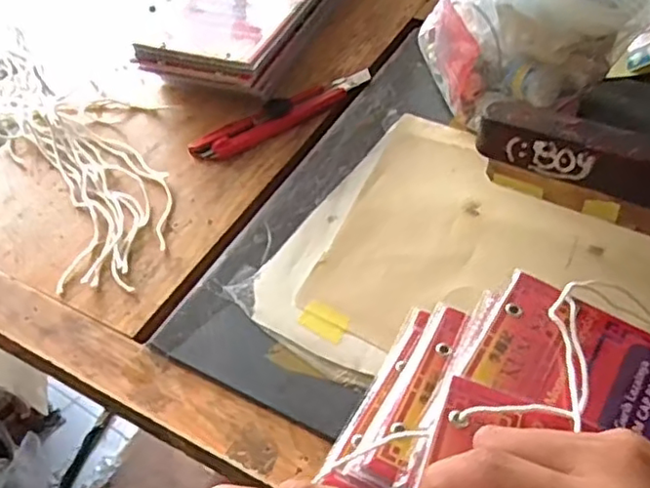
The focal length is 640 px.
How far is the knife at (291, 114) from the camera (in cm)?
51.5
